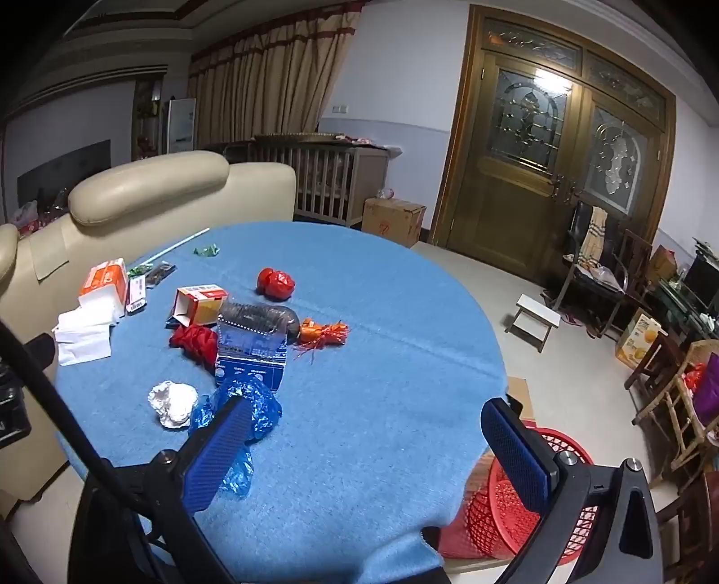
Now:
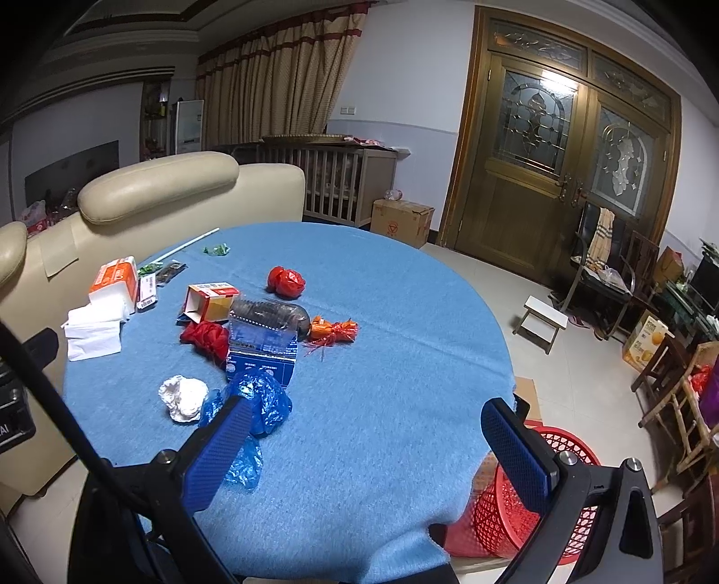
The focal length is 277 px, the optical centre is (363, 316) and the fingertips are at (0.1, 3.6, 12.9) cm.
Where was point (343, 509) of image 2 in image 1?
[335, 515]
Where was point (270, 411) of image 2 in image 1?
[260, 417]
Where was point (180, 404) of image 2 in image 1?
[170, 410]
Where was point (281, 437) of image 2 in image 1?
[271, 442]
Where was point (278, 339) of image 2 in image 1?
[267, 343]
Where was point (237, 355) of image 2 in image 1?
[225, 359]
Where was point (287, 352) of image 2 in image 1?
[276, 356]
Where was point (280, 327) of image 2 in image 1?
[268, 331]
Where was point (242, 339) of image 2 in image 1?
[231, 343]
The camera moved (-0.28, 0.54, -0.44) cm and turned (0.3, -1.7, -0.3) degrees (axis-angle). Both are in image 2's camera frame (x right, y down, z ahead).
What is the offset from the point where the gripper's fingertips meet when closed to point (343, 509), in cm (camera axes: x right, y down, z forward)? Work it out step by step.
Same point in image 1: (335, 515)
Lens distortion: too large to triangulate
Depth by eye ≈ 21.1 cm
Right of the camera ≈ -1.9 cm
Down from the camera ≈ 17.9 cm
Offset = (right, down, depth) - fingertips = (-1.9, 17.9, 21.1) - (0.1, 3.6, 12.9) = (-2.0, 14.3, 8.2) cm
Between the fingers? no
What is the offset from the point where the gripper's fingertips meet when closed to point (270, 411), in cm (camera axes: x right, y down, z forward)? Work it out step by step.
Same point in image 1: (260, 417)
Lens distortion: too large to triangulate
Depth by eye ≈ 24.3 cm
Right of the camera ≈ -8.9 cm
Down from the camera ≈ 9.1 cm
Offset = (right, down, depth) - fingertips = (-8.9, 9.1, 24.3) - (0.1, 3.6, 12.9) = (-9.0, 5.5, 11.4) cm
Between the fingers? no
